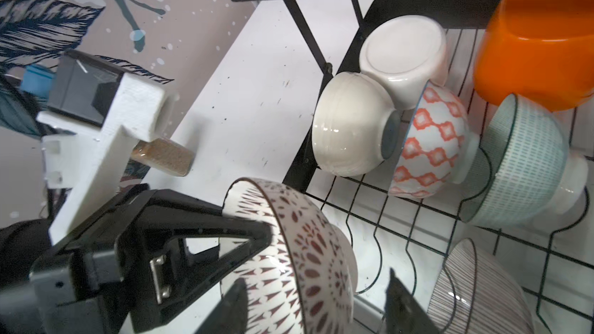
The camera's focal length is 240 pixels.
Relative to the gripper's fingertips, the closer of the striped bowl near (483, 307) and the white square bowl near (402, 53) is the striped bowl.
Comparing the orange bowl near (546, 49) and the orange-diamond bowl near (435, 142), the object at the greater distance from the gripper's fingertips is the orange bowl.
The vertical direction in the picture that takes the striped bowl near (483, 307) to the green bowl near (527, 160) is up.
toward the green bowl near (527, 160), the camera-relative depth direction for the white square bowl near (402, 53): closer
